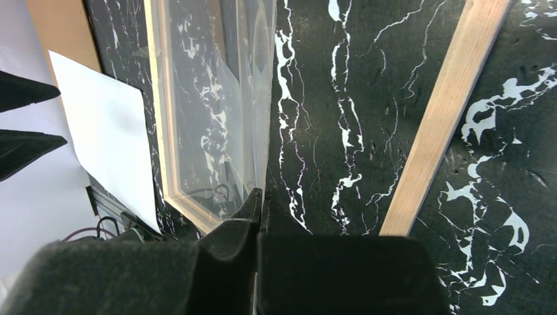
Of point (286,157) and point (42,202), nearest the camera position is point (286,157).
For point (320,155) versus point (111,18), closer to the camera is point (320,155).
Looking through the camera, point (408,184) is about 211 millimetres away.
